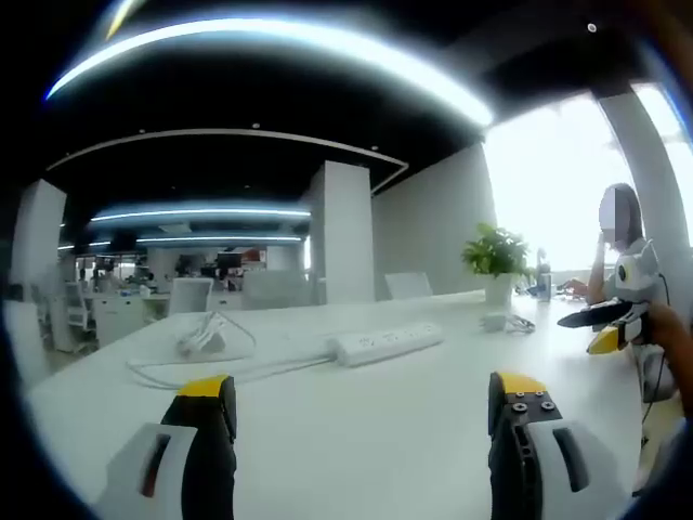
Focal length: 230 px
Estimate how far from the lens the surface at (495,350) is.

About 0.3 meters.

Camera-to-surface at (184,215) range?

Looks like 3.7 meters.

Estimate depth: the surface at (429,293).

Depth: 1.8 meters.

